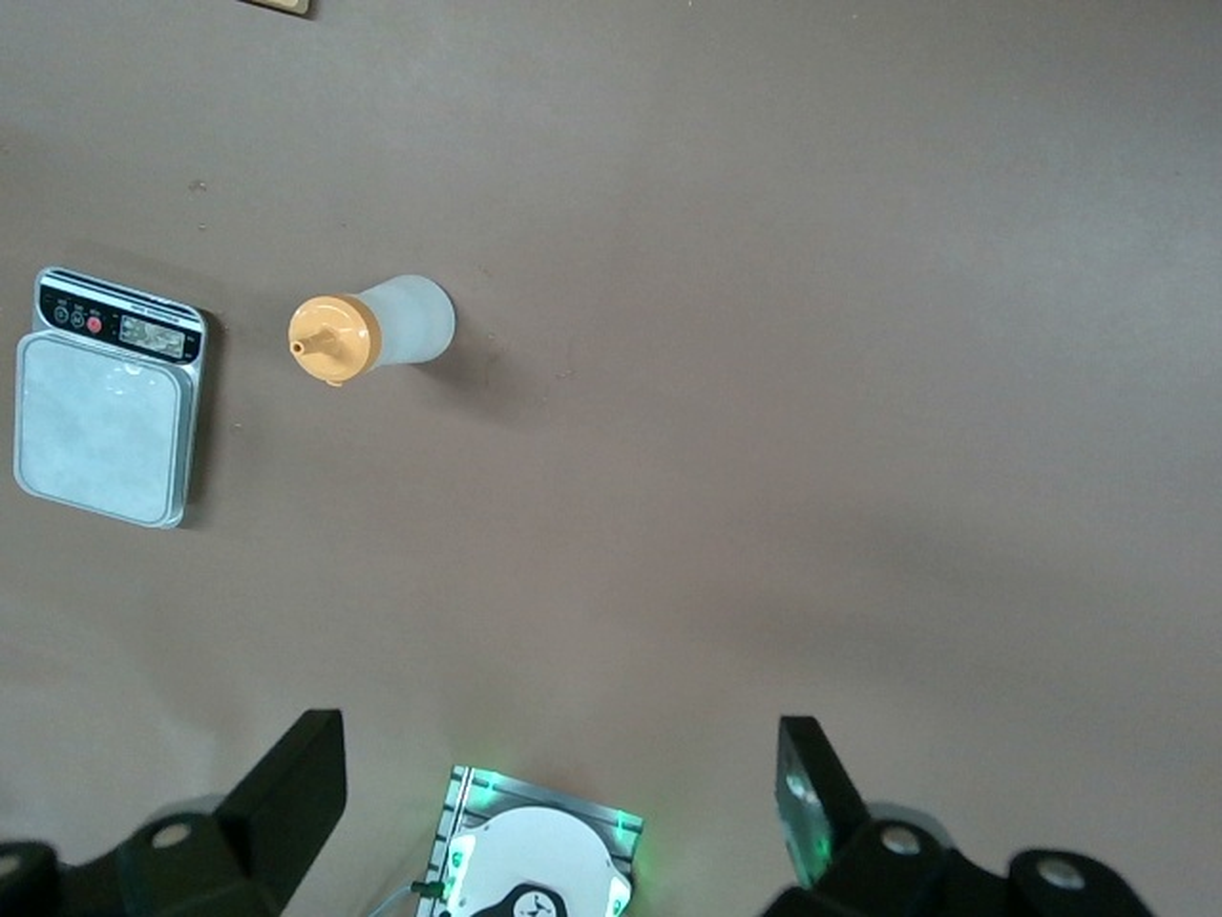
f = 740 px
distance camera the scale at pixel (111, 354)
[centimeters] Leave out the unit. 61.0
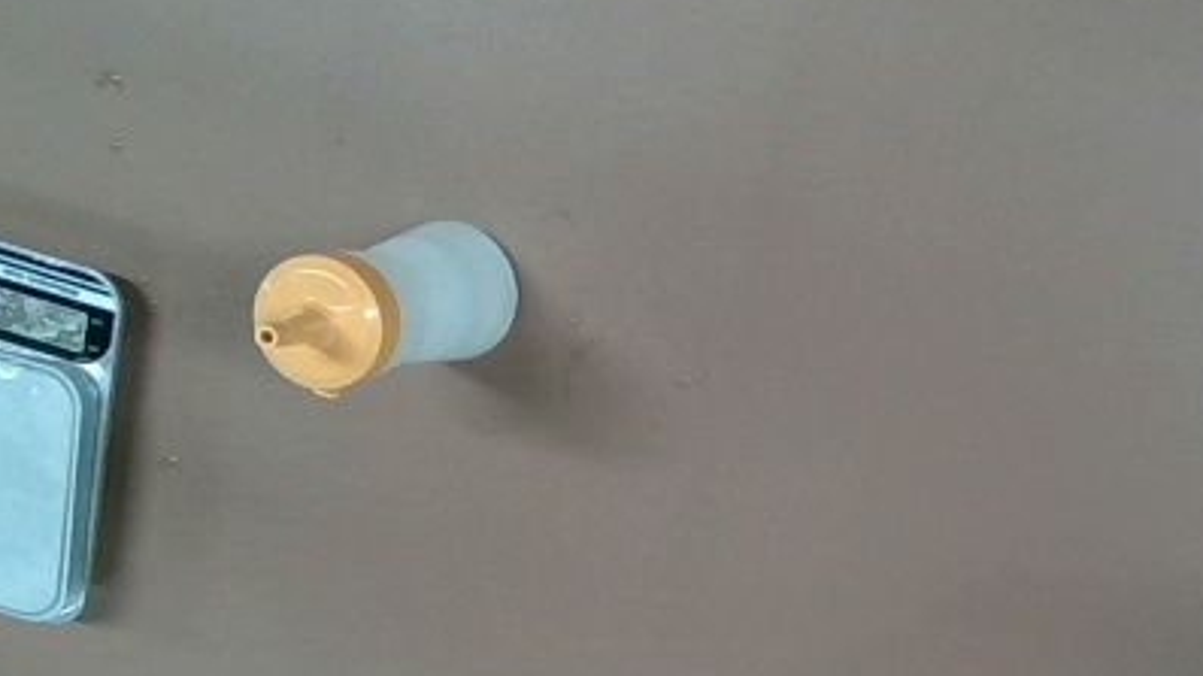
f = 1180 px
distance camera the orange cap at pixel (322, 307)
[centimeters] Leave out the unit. 45.0
